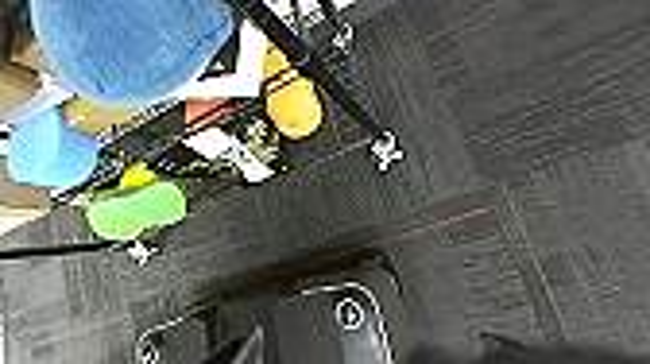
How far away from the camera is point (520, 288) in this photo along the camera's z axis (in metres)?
0.78

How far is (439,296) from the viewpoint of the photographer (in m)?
0.85

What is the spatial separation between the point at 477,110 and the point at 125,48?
82.2 centimetres

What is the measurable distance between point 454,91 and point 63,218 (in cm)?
158.0

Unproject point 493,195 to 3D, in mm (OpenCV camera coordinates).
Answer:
(435, 26, 825)

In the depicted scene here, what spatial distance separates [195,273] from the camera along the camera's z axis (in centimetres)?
114.4

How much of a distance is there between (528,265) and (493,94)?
420 mm

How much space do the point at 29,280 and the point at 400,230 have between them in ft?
5.33

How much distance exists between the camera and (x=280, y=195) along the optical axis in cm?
105.2

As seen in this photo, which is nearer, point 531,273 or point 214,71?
point 214,71

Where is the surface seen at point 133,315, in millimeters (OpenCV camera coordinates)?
(-665, 476, 1226)

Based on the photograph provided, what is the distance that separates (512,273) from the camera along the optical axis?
79.2cm

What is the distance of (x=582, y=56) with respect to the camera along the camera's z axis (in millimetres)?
775

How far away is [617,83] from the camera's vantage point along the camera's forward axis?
74.5 cm

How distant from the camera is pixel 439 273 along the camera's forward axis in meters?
0.85

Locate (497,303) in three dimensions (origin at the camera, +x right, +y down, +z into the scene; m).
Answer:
(0.431, 0.282, 0.798)

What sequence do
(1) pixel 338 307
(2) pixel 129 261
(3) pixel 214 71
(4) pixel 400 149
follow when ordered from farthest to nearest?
(2) pixel 129 261, (4) pixel 400 149, (1) pixel 338 307, (3) pixel 214 71

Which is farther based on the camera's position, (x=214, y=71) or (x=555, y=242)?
(x=555, y=242)

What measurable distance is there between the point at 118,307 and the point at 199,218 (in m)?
0.49

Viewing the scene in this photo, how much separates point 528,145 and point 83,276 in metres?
1.61

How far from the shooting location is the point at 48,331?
1392 millimetres

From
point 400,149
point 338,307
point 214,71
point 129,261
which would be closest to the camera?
point 214,71

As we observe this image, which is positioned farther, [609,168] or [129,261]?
[129,261]
